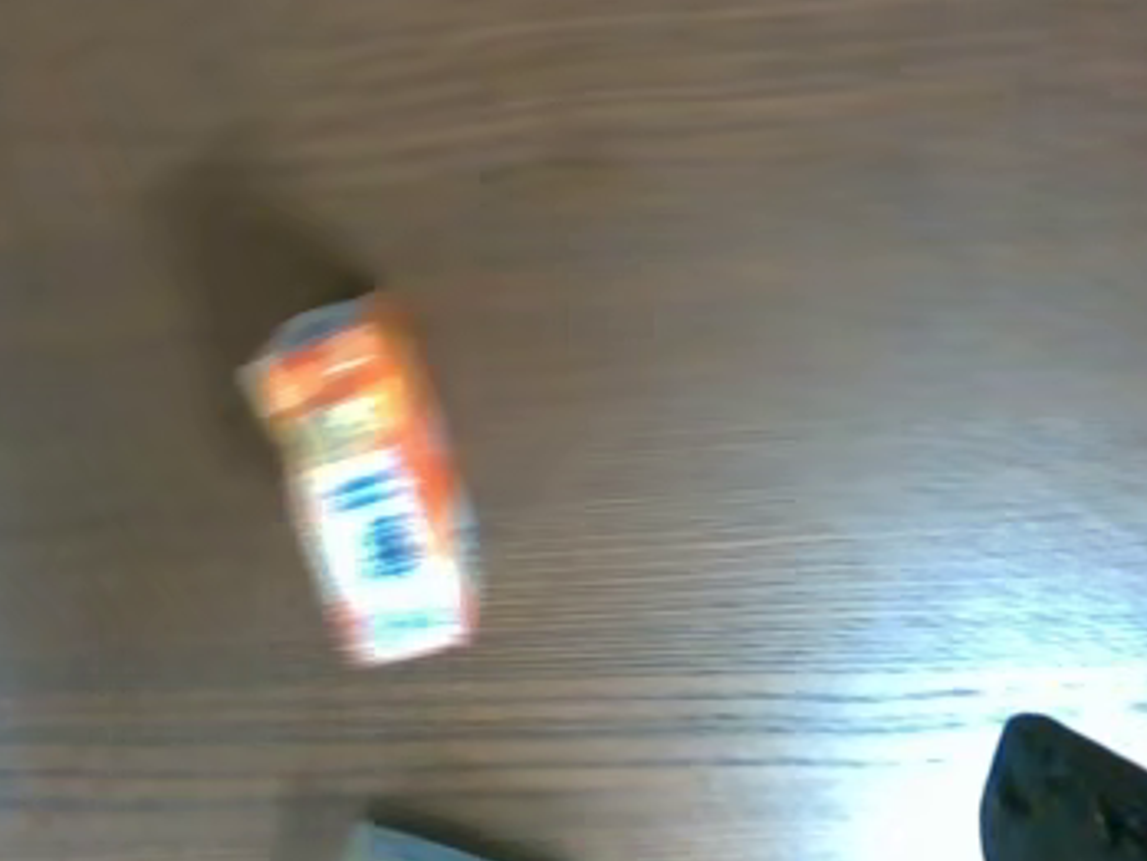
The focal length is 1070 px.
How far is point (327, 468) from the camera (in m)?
0.219
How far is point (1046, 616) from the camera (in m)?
0.281
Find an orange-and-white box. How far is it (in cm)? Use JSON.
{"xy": [336, 382], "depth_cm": 21.5}
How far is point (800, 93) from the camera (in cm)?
25.2
